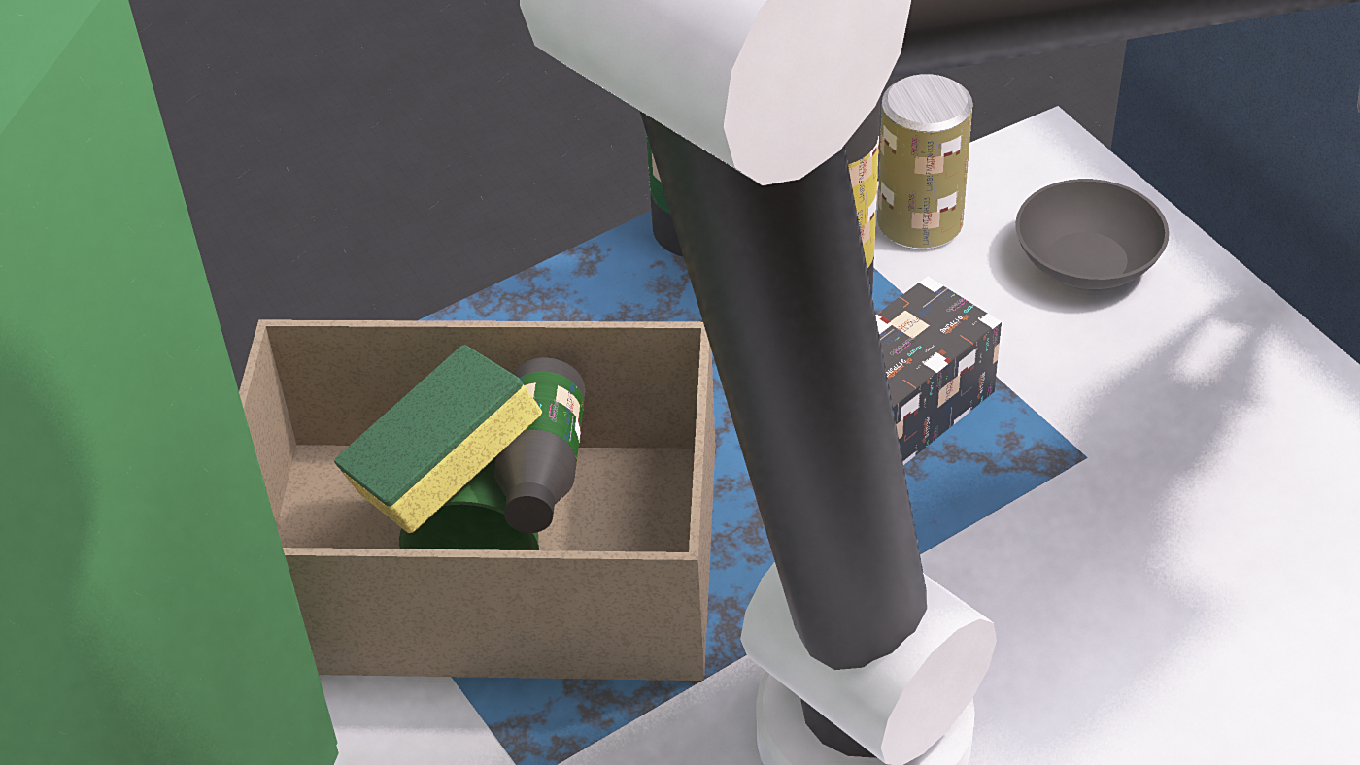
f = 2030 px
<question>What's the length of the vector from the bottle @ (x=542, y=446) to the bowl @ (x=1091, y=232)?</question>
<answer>0.52 meters.</answer>
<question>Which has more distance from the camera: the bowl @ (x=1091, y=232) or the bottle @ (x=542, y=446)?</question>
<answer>The bowl.</answer>
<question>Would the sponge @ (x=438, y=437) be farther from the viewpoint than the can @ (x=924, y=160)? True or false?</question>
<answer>False.</answer>
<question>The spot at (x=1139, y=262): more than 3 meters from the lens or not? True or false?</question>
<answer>False.</answer>
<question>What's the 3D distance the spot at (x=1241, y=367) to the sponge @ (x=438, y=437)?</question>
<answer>0.59 meters.</answer>
